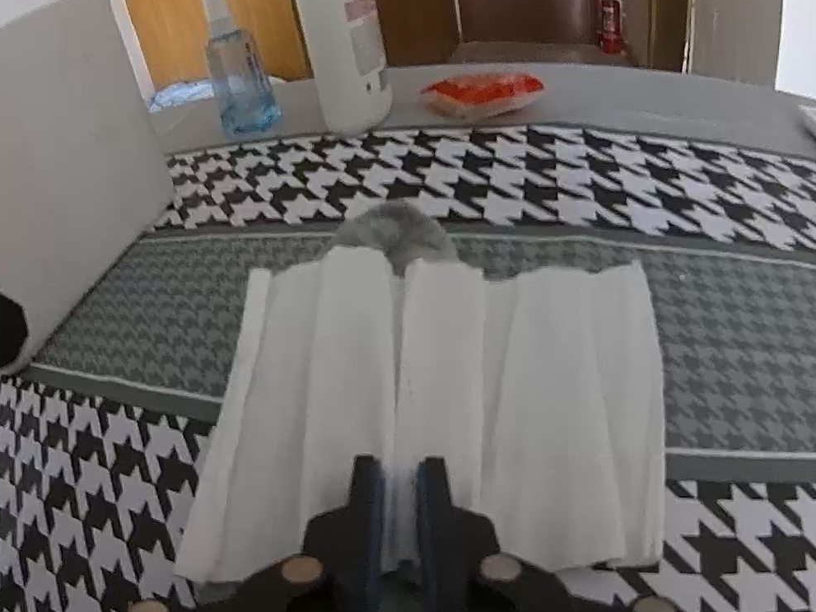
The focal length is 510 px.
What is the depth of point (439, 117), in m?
0.334
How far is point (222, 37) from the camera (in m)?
0.325
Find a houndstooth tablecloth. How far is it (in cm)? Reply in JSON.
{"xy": [561, 175], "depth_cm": 25.4}
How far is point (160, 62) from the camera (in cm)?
135.8
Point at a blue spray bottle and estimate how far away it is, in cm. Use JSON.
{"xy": [236, 77], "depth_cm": 34.9}
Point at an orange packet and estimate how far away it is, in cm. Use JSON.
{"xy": [479, 93], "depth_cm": 30.5}
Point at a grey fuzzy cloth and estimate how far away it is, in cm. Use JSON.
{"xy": [397, 229], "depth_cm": 20.2}
